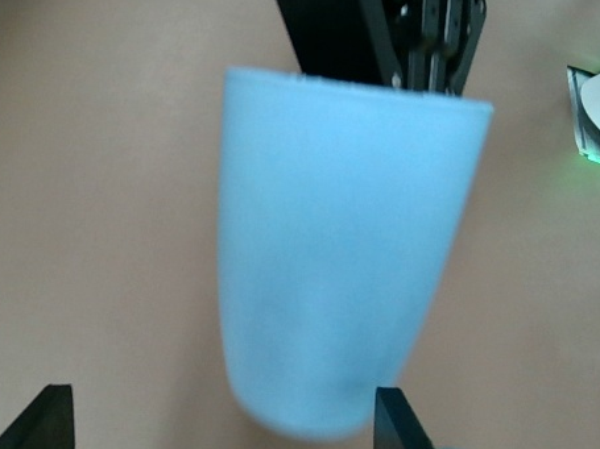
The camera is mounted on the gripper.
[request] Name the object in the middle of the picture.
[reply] A light blue cup
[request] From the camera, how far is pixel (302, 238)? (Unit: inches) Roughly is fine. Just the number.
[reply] 6
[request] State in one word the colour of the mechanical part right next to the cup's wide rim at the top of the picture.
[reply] Black
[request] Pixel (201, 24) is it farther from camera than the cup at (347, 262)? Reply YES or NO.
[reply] YES
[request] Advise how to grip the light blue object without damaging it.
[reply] Close the gripper gently around its sides so that the walls aren't squeezed out of shape.
